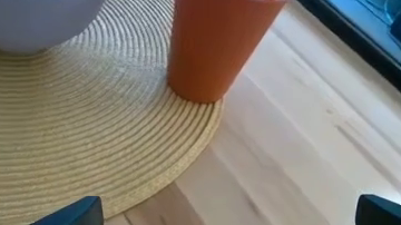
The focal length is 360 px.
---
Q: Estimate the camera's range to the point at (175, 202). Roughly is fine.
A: 9 inches
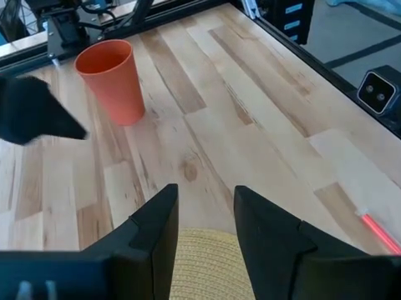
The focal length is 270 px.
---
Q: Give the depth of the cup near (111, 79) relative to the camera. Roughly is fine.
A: 14 inches
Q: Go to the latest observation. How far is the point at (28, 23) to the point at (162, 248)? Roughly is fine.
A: 112 inches
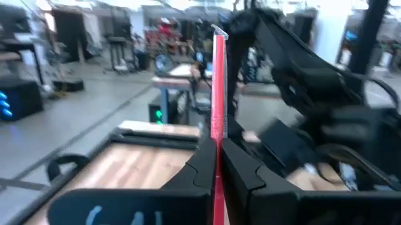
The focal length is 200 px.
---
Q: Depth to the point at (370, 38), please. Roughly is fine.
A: 20 inches
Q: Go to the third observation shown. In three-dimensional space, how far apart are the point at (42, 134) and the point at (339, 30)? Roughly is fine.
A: 200 inches
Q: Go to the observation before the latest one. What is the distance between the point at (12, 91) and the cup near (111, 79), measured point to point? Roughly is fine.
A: 5 inches
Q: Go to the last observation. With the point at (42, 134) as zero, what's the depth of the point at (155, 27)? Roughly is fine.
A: 86 inches
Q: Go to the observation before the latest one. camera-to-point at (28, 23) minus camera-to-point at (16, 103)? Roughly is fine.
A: 79 inches
